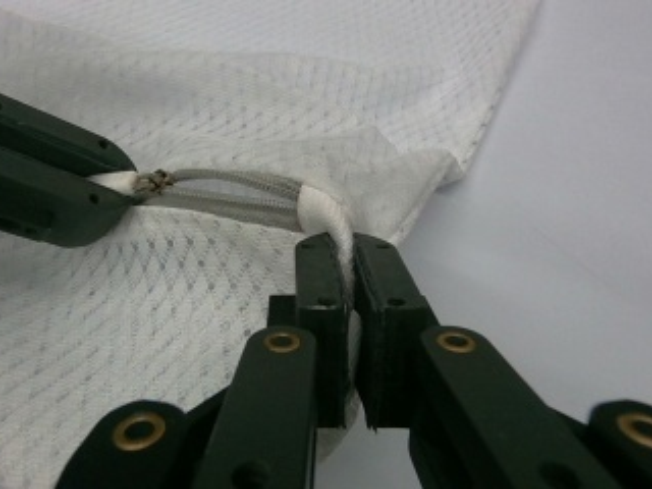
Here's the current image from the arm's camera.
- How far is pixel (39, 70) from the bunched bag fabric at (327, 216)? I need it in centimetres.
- 15.5 cm.
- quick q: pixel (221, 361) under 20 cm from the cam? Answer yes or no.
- Yes.
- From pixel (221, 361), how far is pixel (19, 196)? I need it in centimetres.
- 6.7 cm.
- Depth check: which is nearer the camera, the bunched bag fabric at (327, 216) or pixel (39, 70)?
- The bunched bag fabric at (327, 216).
